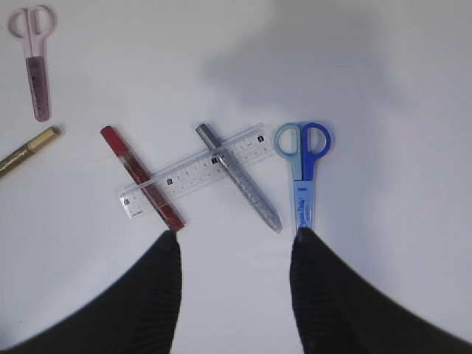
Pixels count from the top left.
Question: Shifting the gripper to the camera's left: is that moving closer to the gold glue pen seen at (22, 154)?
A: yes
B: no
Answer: A

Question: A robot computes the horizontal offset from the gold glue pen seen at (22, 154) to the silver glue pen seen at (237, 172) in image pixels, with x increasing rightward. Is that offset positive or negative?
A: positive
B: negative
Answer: A

